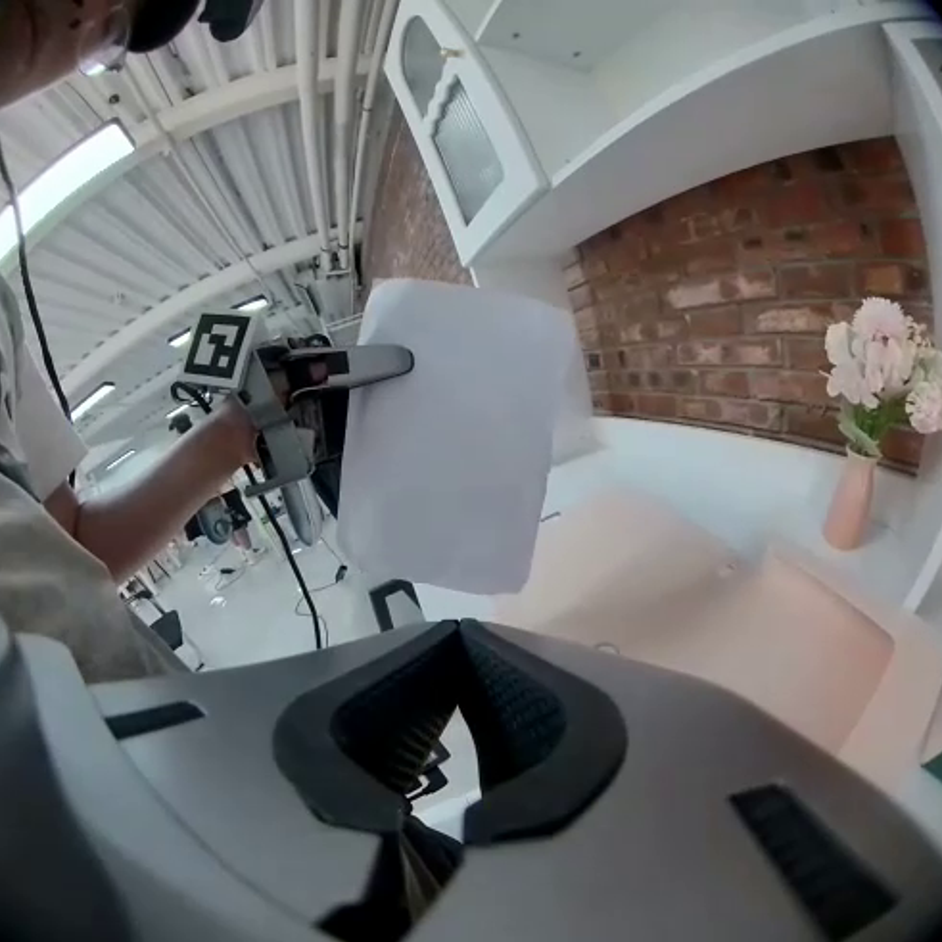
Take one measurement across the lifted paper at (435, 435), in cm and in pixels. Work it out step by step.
True size ≈ 19.0 cm
Opposite edges: (347, 421), (554, 456)
Apparent size = √((554 - 347)² + (456 - 421)²) = 210 px
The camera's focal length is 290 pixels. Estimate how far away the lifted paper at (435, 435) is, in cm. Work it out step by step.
Distance = focal length · true size / apparent size = 290 · 19.0 / 210 = 26.2 cm
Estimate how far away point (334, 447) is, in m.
0.262
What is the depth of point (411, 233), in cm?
137.5
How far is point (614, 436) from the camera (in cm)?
68.1
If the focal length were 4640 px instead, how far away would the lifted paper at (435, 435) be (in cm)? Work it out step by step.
Distance = focal length · true size / apparent size = 4640 · 19.0 / 210 = 419.8 cm
